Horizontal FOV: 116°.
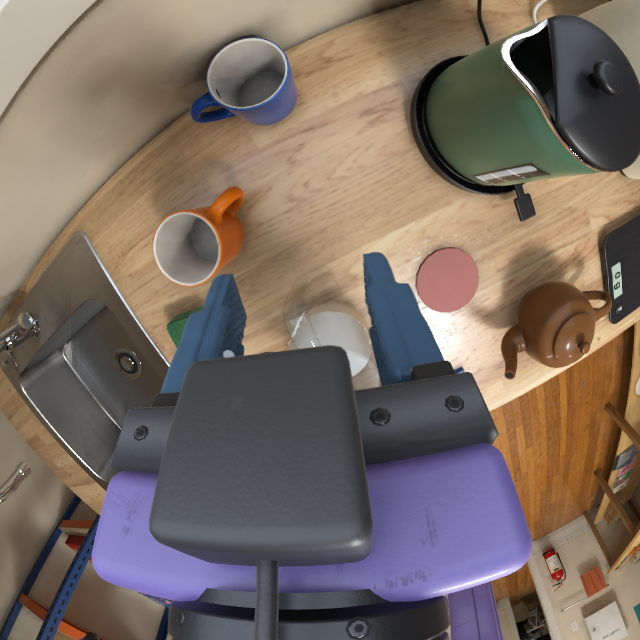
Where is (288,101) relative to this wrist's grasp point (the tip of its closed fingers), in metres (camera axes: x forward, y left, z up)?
(0.117, 0.023, 0.210)

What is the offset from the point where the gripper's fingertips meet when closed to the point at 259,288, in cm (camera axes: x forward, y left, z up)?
(25.3, 7.0, 2.5)

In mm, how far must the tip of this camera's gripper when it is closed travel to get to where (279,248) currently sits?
245

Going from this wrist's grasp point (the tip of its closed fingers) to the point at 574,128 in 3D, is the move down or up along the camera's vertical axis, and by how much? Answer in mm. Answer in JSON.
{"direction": "up", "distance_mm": 101}

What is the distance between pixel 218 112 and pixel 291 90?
9.2cm

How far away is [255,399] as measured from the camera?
4.9 centimetres

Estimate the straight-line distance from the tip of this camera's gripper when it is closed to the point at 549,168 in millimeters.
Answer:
212

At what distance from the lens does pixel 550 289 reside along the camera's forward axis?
1.088 feet

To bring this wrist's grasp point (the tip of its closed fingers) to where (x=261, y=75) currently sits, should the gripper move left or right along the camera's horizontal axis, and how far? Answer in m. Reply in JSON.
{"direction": "left", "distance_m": 0.060}

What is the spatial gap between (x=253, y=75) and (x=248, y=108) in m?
0.11

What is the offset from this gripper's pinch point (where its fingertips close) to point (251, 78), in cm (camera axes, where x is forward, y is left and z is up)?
(13.7, 7.2, 26.9)

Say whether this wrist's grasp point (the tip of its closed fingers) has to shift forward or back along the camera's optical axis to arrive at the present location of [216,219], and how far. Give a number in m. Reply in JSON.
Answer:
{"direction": "forward", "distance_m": 0.137}

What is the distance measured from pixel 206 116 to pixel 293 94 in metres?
0.10

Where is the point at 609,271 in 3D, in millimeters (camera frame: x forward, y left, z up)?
(351, -460, 77)

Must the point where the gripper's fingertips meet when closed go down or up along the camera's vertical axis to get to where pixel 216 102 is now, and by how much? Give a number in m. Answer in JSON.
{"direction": "up", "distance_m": 0.194}

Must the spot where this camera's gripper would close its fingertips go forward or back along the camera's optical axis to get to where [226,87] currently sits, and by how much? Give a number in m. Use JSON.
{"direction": "forward", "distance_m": 0.110}

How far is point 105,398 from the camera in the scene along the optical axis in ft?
2.41

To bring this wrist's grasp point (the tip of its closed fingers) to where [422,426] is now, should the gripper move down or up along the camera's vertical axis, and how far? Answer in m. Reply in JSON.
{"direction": "down", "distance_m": 0.040}

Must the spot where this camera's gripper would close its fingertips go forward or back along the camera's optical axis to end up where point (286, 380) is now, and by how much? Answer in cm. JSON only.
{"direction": "back", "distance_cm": 10.6}

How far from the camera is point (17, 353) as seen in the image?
48.4cm
